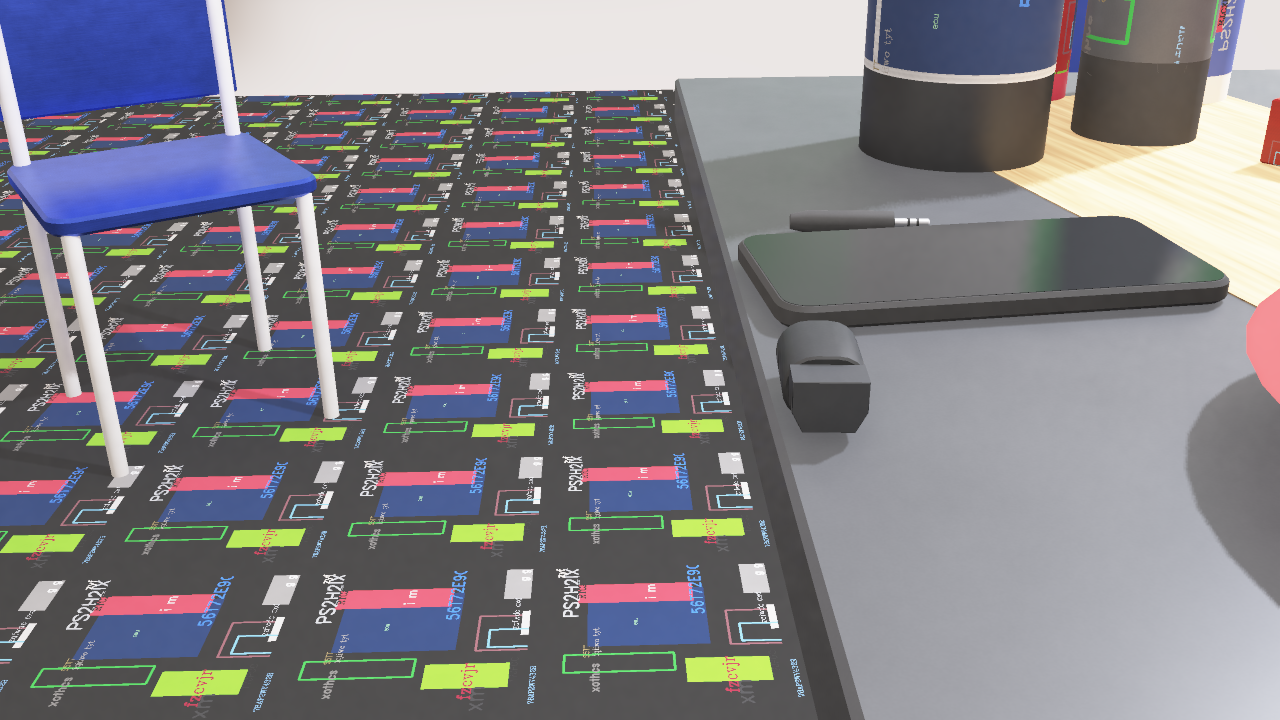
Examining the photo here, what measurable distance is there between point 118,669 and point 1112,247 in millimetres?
1527

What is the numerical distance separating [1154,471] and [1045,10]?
29.4 centimetres

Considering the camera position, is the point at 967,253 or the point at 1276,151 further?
the point at 1276,151

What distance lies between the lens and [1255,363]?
30.7 cm

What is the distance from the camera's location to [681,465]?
6.886 ft

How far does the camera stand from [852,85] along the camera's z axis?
0.730 m

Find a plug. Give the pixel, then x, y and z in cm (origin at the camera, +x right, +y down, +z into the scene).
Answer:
(823, 377), at (4.8, 0.5, 31.8)

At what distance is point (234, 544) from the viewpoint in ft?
6.184

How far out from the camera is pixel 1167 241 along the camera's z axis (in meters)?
0.438

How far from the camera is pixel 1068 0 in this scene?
66.2 cm

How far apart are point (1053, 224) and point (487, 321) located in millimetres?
2293

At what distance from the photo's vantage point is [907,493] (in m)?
0.297

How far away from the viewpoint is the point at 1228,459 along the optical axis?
311mm

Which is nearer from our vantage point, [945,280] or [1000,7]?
[945,280]

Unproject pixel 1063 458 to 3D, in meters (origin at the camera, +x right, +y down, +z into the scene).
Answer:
(0.109, 0.025, 0.312)

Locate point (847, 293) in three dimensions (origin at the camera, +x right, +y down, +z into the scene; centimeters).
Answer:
(6.7, -2.2, 39.4)

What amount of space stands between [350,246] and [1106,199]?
283.0cm

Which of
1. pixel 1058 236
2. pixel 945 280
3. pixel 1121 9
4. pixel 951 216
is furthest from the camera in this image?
pixel 1121 9
